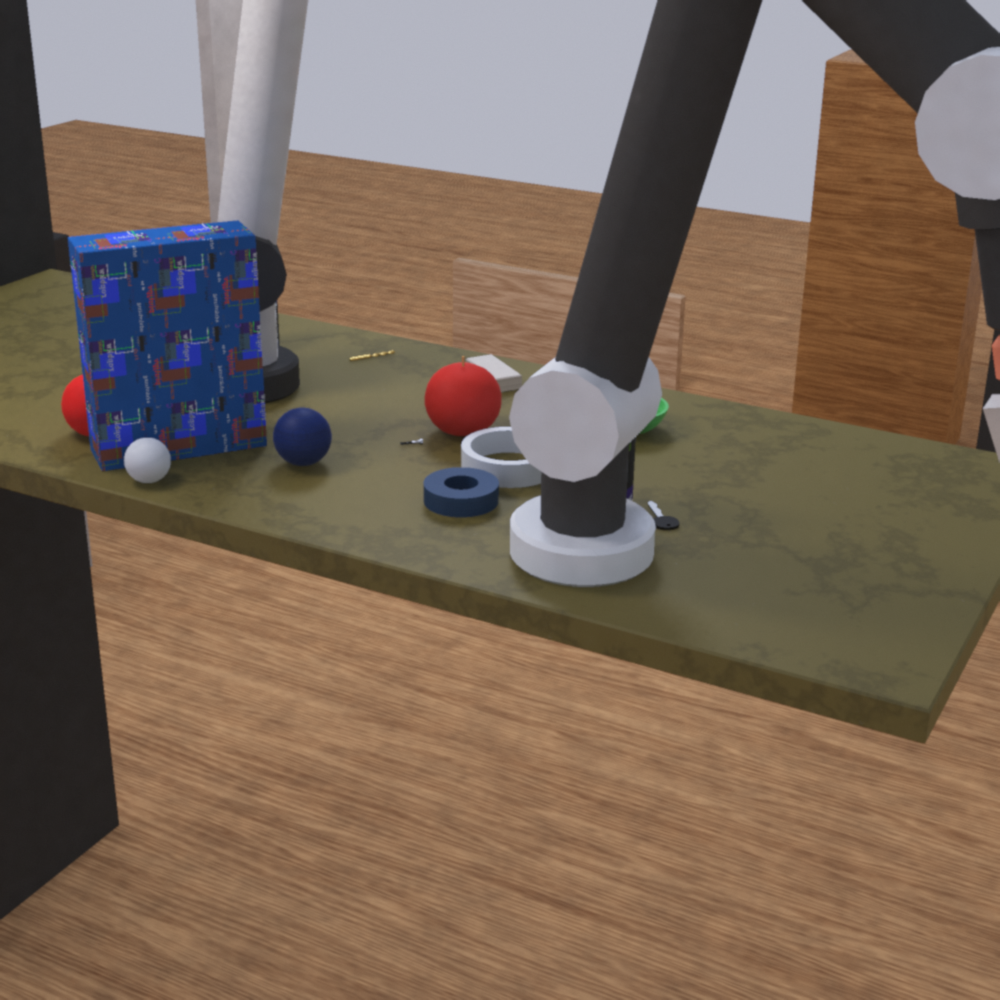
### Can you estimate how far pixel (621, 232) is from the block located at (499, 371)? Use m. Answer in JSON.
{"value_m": 0.54}

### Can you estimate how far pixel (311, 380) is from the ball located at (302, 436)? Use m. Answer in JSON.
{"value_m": 0.26}

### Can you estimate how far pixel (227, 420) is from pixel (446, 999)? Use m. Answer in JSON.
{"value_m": 1.01}

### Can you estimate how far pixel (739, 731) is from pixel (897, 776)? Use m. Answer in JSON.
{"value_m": 0.28}

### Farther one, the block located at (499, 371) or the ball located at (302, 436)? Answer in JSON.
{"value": "block"}

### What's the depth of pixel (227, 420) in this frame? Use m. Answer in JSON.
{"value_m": 1.54}

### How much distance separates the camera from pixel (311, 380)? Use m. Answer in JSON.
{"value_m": 1.74}

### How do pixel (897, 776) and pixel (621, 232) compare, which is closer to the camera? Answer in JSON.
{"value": "pixel (621, 232)"}

